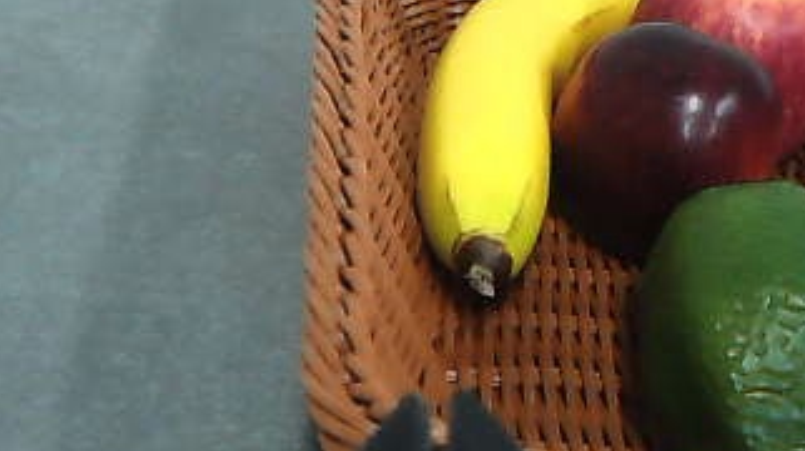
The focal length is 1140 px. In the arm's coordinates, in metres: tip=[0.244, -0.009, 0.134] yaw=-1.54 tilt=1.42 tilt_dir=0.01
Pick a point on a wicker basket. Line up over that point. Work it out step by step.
Wicker basket: at (362, 304)
Going straight down, the gripper lands: below the picture
Offset right in the picture ≈ -0.010 m
Offset up in the picture ≈ 0.084 m
Picture right, in the arm's axes = (cos(yaw), sin(yaw)) = (cos(-1.54), sin(-1.54)) = (0.031, -1.000)
Picture up, in the arm's axes = (-sin(yaw), cos(yaw)) = (1.000, 0.031)
Move = offset right × picture right + offset up × picture up = -0.010 × (0.031, -1.000) + 0.084 × (1.000, 0.031) = (0.084, 0.013) m
New position = tip + move = (0.244, -0.009) + (0.084, 0.013) = (0.328, 0.004) m
Distance to move = √(0.084² + 0.013²) = 0.085 m
Lined up already (within 0.02 m)? 0.085 ≥ 0.02, so no
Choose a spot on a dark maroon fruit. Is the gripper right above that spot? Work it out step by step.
Dark maroon fruit: at (665, 119)
Going straight down, the gripper lands: below the picture
Offset right in the picture ≈ 0.065 m
Offset up in the picture ≈ 0.176 m
Picture right, in the arm's axes = (cos(yaw), sin(yaw)) = (cos(-1.54), sin(-1.54)) = (0.031, -1.000)
Picture up, in the arm's axes = (-sin(yaw), cos(yaw)) = (1.000, 0.031)
Move = offset right × picture right + offset up × picture up = 0.065 × (0.031, -1.000) + 0.176 × (1.000, 0.031) = (0.178, -0.060) m
New position = tip + move = (0.244, -0.009) + (0.178, -0.060) = (0.422, -0.069) m
Distance to move = √(0.178² + (-0.060)²) = 0.188 m
Lined up (within 0.02 m)? 0.188 ≥ 0.02, so no
